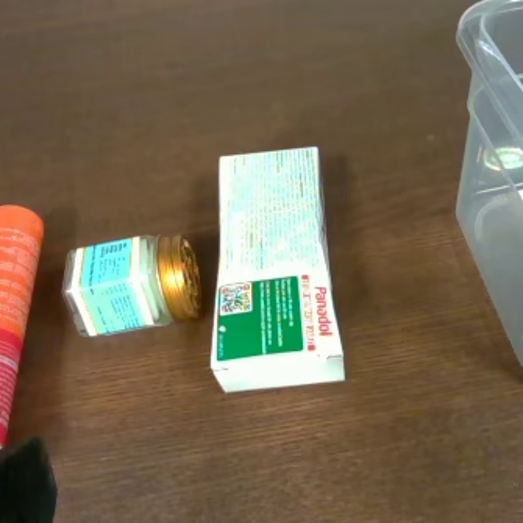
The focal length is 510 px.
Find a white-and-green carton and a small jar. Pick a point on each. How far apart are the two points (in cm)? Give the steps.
White-and-green carton: pixel (275, 345), depth ≈ 19.7 cm
Small jar: pixel (133, 278), depth ≈ 21.2 cm
Gap across the image ≈ 6.6 cm
Depth gap = 21.2 - 19.7 = 1.5 cm
Total distance = √(gap across the image² + depth gap²) = √(6.6² + 1.5²) = 6.8 cm
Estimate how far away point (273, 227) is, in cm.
22.7
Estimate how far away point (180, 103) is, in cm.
33.8
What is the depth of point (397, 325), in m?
0.228
